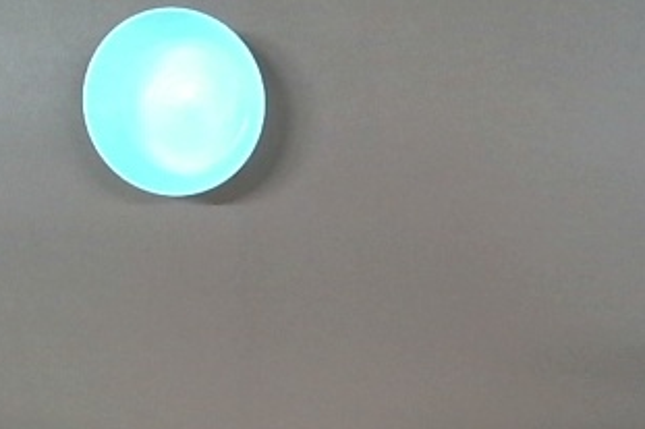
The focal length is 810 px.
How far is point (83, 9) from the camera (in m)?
0.55
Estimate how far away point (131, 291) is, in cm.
58.6
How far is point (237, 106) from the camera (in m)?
0.55
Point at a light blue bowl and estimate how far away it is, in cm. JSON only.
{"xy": [175, 83], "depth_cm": 55.1}
